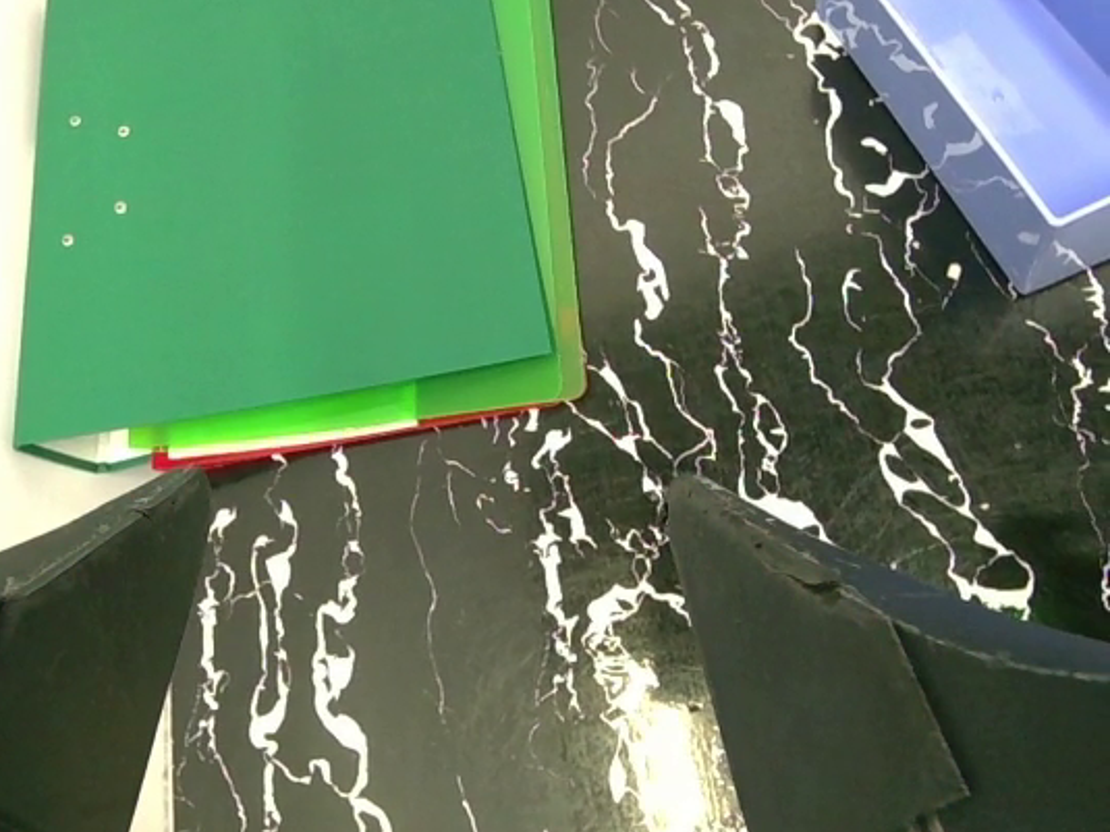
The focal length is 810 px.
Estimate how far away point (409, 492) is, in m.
0.401
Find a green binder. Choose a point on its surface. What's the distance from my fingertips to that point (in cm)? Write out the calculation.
Where the fingertips would meet: pixel (438, 490), depth ≈ 14.9 cm
Green binder: pixel (291, 171), depth ≈ 44.3 cm
Forward = object depth - fingertip depth = 44.3 - 14.9 = 29.4 cm
Right of the fingertips ≈ -8.4 cm
Down from the fingertips ≈ -13.7 cm
Distance = √(forward² + right² + down²) = √(29.4² + (-8.4)² + (-13.7)²) = 33.5 cm
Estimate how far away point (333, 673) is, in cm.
39.1
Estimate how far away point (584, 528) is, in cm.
36.1
